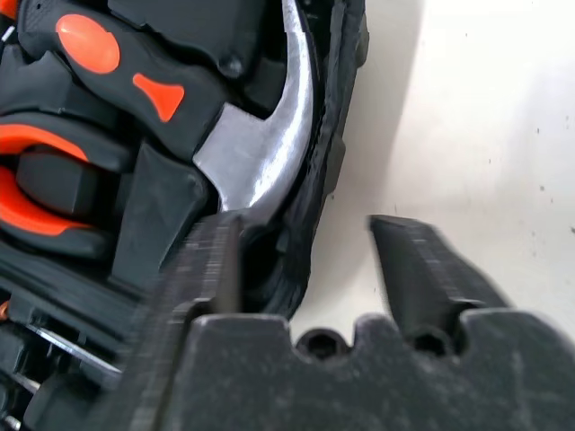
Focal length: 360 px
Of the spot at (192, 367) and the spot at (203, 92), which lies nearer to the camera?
the spot at (192, 367)
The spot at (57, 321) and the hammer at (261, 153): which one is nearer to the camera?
the hammer at (261, 153)
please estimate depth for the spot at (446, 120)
11.5 centimeters
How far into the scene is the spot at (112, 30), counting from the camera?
12.6 centimeters
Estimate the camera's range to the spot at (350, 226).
12.2 centimeters
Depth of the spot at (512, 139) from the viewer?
10.9 centimeters
